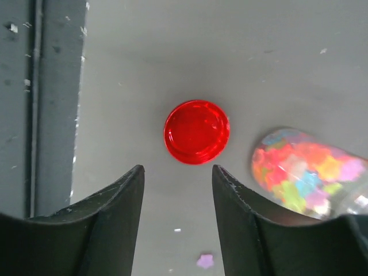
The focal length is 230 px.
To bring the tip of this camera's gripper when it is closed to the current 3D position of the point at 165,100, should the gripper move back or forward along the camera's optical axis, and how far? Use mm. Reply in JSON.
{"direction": "forward", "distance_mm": 63}

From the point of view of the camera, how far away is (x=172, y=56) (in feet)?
0.659

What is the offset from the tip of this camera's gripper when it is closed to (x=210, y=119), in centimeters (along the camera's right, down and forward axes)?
(2.9, -4.0, 7.4)

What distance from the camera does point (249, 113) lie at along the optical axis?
0.234m

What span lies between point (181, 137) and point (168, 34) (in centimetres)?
9.4

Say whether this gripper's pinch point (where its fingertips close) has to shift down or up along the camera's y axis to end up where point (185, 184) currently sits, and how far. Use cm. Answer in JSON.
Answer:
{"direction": "down", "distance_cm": 2.9}

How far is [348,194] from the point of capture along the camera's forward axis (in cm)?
17.5

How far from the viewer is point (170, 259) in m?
0.276

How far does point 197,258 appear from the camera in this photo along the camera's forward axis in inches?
11.19

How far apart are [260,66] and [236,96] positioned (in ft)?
0.120

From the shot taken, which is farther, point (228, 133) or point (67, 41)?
point (228, 133)

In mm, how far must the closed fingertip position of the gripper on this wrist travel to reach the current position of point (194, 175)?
99

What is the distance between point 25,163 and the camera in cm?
20.5

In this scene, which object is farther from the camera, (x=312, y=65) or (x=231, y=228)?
(x=312, y=65)

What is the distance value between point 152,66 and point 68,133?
0.328ft

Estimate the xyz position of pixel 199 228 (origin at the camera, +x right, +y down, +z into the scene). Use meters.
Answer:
(0.019, 0.106, 0.269)

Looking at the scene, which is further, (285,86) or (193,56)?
(285,86)

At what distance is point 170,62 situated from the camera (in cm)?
20.2

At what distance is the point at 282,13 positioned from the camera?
8.18 inches

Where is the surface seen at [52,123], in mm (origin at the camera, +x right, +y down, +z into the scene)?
(-122, -15, 208)

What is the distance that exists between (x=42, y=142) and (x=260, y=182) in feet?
0.730

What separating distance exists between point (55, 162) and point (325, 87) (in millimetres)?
292

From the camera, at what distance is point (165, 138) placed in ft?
0.714

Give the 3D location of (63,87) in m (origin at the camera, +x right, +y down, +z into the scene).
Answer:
(-0.106, -0.046, 0.197)

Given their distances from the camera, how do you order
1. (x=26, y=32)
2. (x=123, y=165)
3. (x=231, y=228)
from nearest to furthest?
(x=231, y=228) → (x=26, y=32) → (x=123, y=165)

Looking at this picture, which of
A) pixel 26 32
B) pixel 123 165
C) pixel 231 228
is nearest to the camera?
pixel 231 228

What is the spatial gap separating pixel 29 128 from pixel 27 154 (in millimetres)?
24
